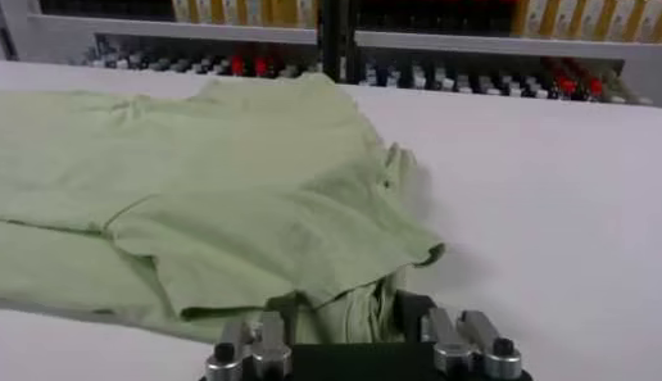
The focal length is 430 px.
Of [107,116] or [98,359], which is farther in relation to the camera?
[107,116]

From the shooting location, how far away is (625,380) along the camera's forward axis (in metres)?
0.206

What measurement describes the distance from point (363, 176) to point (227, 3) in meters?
1.106

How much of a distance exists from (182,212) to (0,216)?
5.35 inches

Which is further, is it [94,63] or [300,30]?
[94,63]

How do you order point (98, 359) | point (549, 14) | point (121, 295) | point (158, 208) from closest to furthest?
point (98, 359) < point (121, 295) < point (158, 208) < point (549, 14)

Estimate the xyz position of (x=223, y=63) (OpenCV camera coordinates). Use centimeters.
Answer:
(-35.3, -41.8, 143.6)

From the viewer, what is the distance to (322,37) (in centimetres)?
115.4

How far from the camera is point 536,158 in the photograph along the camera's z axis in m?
0.410

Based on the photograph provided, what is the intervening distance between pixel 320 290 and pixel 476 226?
5.50 inches

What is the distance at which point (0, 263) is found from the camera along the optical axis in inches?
10.46

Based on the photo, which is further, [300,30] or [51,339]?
[300,30]

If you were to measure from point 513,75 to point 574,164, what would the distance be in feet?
3.635

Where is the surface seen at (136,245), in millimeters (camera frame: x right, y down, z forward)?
(-123, 35, 269)

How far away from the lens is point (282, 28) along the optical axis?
4.032 feet

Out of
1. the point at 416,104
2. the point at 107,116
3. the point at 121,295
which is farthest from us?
the point at 416,104

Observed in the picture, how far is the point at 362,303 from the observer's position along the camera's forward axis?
0.798 feet

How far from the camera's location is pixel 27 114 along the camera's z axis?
462 mm

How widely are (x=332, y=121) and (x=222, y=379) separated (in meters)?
0.316

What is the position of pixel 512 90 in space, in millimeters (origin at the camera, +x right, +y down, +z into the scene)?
(539, -296, 1263)

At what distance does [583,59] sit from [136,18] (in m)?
1.422

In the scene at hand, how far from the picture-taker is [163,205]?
0.295 m

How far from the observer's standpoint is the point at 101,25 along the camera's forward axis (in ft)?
4.244
